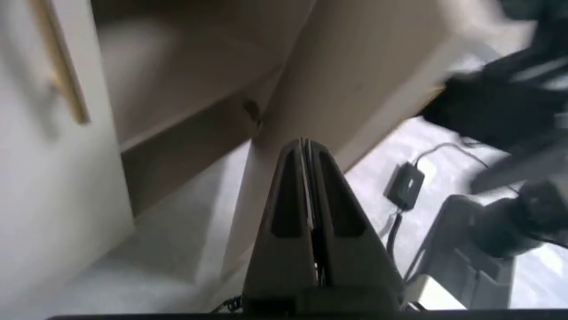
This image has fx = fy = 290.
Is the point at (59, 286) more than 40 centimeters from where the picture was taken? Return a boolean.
True
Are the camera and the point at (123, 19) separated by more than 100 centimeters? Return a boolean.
False
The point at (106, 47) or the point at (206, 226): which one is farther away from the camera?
The point at (206, 226)
